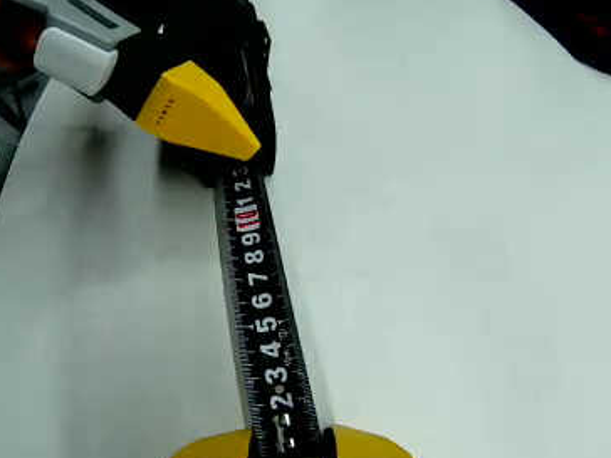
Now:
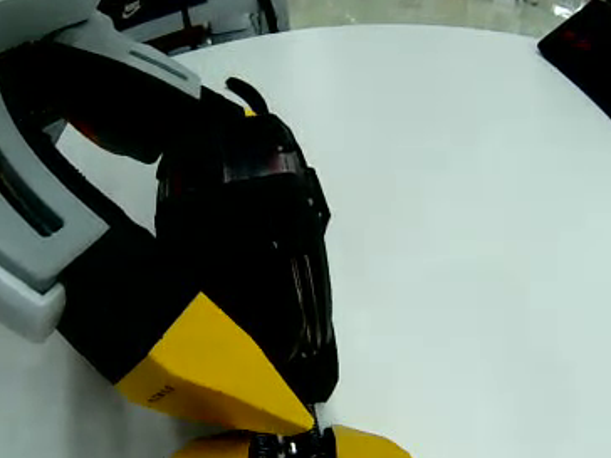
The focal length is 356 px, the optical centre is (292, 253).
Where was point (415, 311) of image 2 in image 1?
[351, 133]
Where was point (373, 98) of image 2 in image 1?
[332, 10]
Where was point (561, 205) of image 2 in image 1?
[486, 82]
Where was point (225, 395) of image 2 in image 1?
[203, 107]
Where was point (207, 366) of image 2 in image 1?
[193, 87]
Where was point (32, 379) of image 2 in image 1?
[43, 213]
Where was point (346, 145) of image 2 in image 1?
[306, 38]
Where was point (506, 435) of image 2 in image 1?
[430, 219]
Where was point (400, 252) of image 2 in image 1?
[341, 99]
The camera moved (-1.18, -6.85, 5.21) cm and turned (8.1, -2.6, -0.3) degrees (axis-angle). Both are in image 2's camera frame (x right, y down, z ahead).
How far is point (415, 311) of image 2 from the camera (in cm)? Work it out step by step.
Same point in image 1: (351, 133)
Lens distortion: too large to triangulate
Depth by eye ≈ 15.4 cm
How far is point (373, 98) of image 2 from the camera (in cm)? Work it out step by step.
Same point in image 1: (332, 10)
Lens distortion: too large to triangulate
Depth by eye ≈ 26.4 cm
